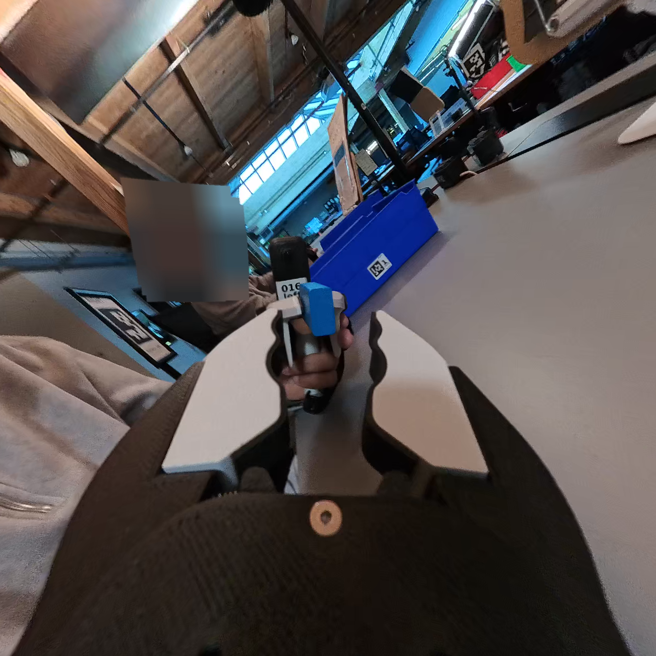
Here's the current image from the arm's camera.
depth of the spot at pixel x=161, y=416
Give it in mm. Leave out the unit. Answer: 74
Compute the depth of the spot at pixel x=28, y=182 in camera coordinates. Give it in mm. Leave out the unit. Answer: 3108
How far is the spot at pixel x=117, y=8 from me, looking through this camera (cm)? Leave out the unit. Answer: 166.5
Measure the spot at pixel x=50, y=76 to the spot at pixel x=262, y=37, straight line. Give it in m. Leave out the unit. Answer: 3.260
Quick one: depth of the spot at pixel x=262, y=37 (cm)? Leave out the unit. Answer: 374.2
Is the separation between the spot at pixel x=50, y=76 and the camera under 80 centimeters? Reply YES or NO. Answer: NO
